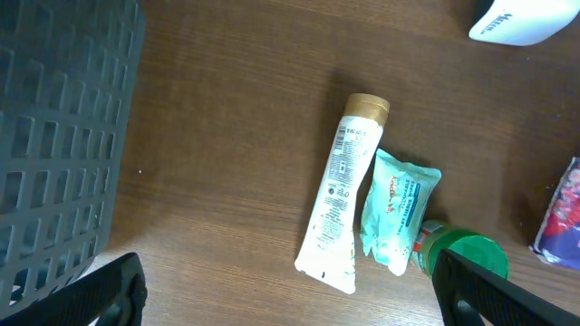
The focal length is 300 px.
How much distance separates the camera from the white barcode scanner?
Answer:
12.6 in
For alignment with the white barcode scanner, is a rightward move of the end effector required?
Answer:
Yes
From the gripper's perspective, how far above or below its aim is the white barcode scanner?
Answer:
2.8 in up
